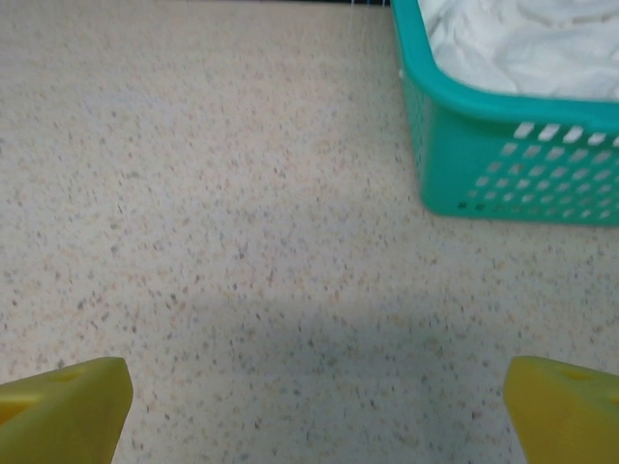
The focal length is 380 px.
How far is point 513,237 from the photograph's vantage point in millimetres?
232

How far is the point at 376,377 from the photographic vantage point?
180 millimetres

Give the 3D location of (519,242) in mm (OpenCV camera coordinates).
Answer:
(128, 4, 230)

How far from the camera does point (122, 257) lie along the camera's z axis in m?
0.216

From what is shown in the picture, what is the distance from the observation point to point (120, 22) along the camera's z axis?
1.263 feet

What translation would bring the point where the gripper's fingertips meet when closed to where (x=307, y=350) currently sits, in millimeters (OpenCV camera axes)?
(-3, 22, 93)

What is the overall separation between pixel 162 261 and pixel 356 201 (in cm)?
12.4

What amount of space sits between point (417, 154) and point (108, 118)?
0.233 metres

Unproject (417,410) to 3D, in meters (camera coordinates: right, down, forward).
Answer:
(0.048, 0.079, 0.171)

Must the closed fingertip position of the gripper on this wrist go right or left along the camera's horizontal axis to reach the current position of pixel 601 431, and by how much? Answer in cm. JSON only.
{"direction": "right", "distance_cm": 4.8}

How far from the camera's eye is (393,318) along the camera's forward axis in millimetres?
198

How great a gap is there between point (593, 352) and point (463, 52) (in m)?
0.228

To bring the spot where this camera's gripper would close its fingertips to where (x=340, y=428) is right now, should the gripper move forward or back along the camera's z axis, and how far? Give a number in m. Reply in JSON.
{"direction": "forward", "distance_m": 0.073}

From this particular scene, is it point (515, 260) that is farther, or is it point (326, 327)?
point (515, 260)

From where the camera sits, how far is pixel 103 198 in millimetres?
242

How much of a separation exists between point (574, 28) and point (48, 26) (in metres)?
0.469

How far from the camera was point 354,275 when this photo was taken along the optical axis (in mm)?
213

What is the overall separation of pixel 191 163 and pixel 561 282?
0.243 m

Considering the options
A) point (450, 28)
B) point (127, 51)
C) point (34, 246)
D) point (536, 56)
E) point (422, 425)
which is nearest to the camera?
point (422, 425)

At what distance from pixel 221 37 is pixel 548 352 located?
0.377 metres

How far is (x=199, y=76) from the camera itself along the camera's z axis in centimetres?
32.8

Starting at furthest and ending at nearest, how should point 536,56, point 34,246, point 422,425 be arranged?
1. point 536,56
2. point 34,246
3. point 422,425

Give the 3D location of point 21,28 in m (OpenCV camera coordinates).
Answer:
(-0.285, -0.205, 0.371)

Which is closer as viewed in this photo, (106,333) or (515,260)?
(106,333)

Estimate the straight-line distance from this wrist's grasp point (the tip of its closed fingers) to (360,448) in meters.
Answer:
0.091

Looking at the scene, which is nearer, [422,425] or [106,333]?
[422,425]

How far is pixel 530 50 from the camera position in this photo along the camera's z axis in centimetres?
27.6
